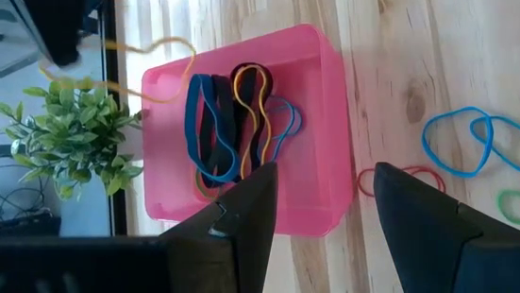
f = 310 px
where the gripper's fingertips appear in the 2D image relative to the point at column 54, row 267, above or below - Above
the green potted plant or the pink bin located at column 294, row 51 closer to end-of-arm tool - The pink bin
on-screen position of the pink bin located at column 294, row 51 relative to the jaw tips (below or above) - Above
